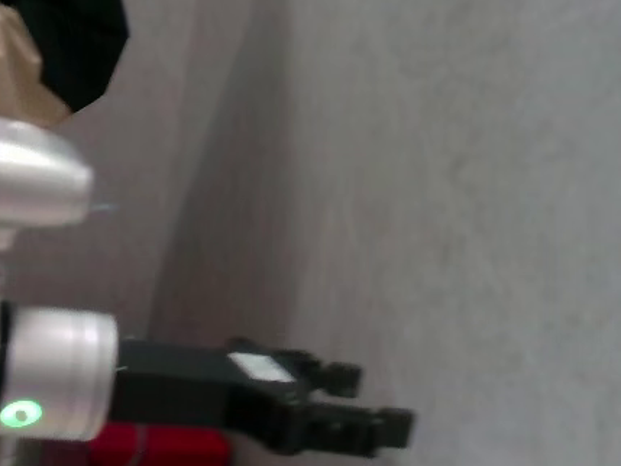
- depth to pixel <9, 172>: 13.8 in
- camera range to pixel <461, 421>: 32.3 in
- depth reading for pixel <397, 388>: 35.8 in
